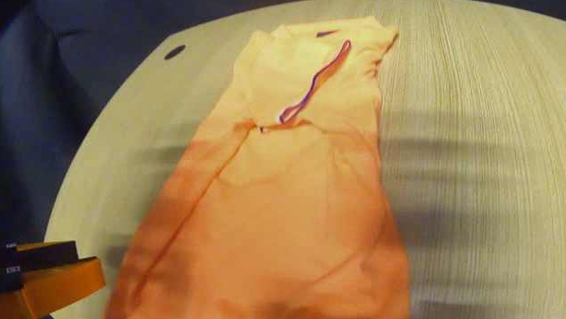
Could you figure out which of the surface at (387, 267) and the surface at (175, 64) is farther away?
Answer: the surface at (175, 64)
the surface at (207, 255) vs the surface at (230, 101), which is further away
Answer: the surface at (230, 101)
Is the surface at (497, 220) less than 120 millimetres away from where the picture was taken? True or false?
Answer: false
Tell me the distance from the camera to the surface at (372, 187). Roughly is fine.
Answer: 211 millimetres
